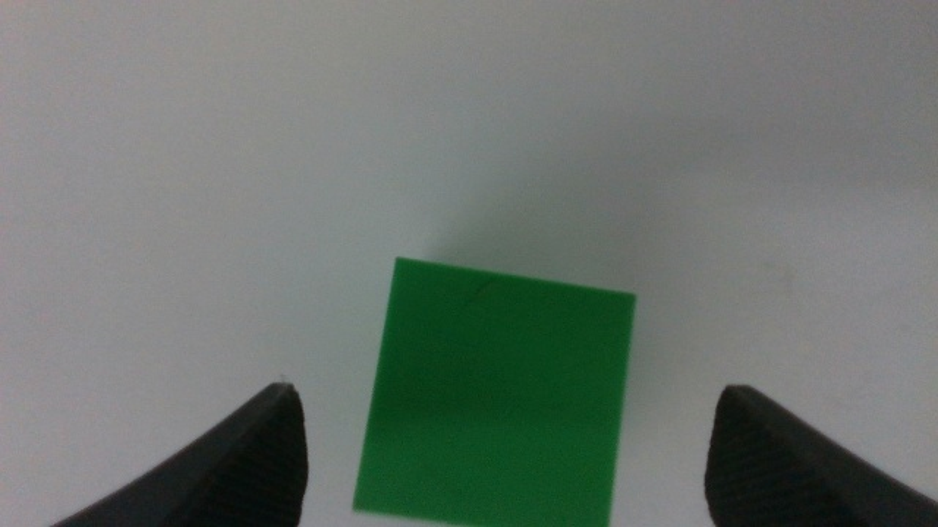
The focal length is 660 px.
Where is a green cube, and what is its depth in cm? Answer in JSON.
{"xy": [493, 432], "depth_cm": 13.4}
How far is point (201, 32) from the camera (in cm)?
17.9
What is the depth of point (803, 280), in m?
0.183
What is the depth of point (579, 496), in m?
0.135
